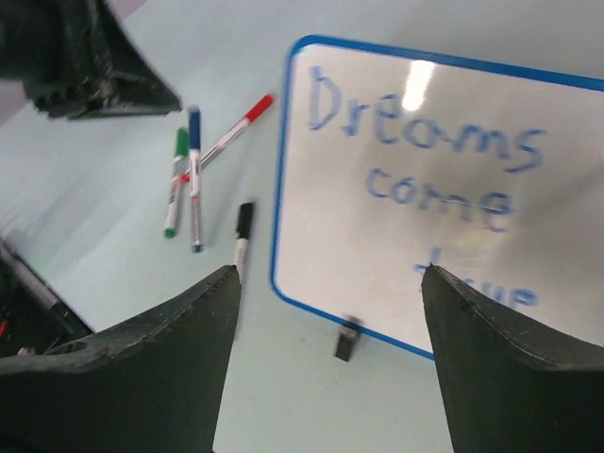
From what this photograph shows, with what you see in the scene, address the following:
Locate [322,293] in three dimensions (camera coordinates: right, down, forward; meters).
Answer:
(0.017, 0.055, 0.333)

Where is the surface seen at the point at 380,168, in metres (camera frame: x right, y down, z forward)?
(0.054, -0.039, 0.271)

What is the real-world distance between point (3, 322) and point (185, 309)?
423 mm

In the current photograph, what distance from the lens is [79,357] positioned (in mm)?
73

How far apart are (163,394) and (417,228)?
219 mm

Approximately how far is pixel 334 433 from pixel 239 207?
23.6 centimetres

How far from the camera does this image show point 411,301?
29.5 cm

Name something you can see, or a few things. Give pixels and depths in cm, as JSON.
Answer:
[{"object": "whiteboard", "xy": [534, 217], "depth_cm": 23.4}, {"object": "black marker", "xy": [243, 231], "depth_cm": 40.9}, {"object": "green marker", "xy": [176, 179], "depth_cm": 46.1}, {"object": "red marker", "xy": [232, 131], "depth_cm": 47.6}]

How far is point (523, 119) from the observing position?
8.61 inches

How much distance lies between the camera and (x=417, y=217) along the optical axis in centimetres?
27.0

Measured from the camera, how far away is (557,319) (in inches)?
9.75

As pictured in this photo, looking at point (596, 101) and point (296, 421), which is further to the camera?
point (296, 421)

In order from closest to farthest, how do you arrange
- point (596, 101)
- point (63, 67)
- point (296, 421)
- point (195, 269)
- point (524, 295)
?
point (596, 101)
point (524, 295)
point (63, 67)
point (296, 421)
point (195, 269)

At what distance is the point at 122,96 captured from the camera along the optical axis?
31.2 centimetres

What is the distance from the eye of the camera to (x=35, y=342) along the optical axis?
0.411 m

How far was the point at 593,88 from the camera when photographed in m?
0.198

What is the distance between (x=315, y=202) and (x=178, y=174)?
0.222m

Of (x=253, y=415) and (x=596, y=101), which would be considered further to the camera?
(x=253, y=415)
